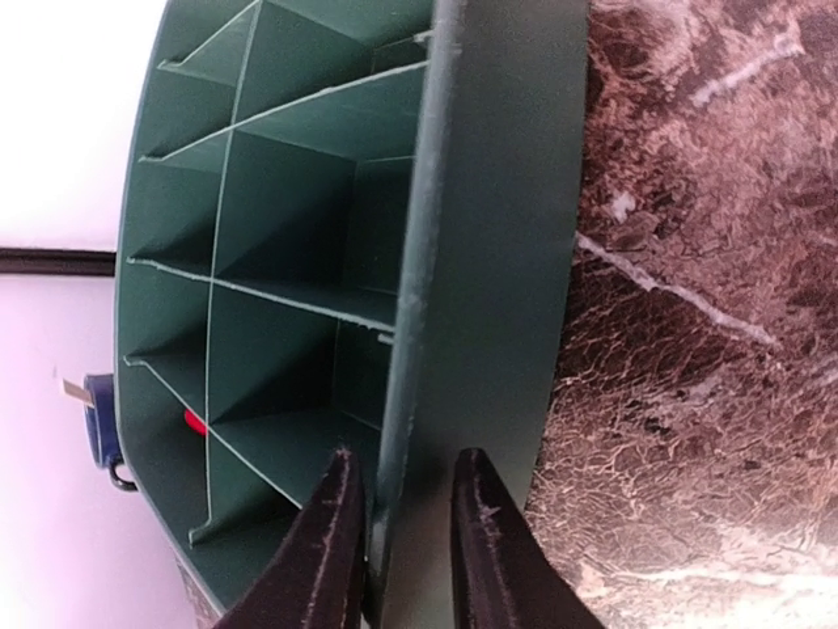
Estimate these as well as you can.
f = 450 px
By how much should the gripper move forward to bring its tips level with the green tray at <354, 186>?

5.7 inches

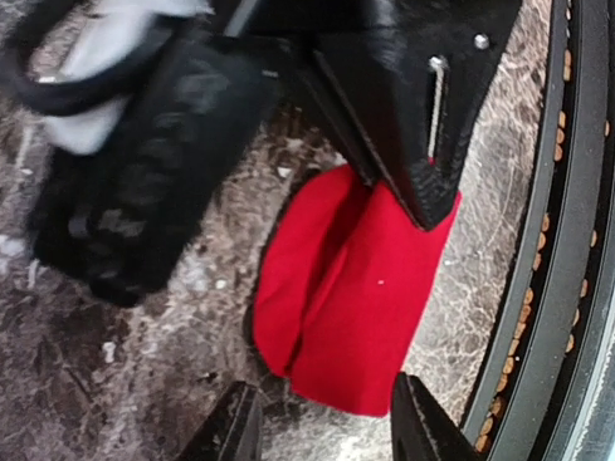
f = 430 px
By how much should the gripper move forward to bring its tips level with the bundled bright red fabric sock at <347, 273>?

1.7 inches

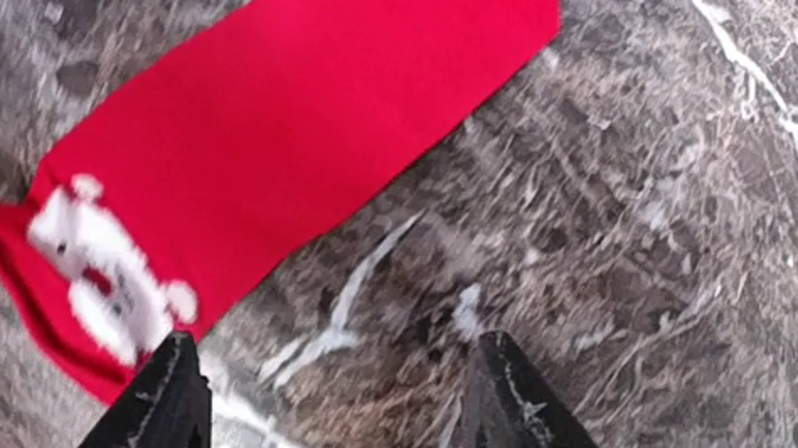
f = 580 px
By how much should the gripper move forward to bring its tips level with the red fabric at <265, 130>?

4.1 inches

